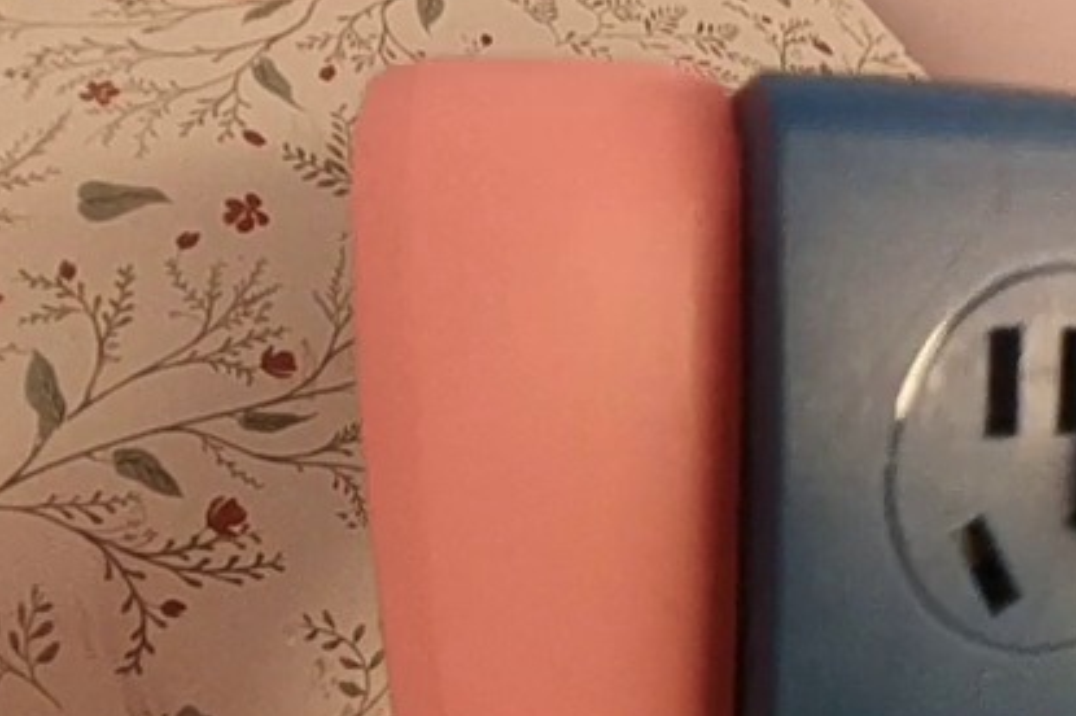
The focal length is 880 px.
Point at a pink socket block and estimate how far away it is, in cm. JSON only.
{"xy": [548, 208], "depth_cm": 6.0}
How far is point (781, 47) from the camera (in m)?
0.501
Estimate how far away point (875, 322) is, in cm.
6.0
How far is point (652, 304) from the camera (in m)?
0.062
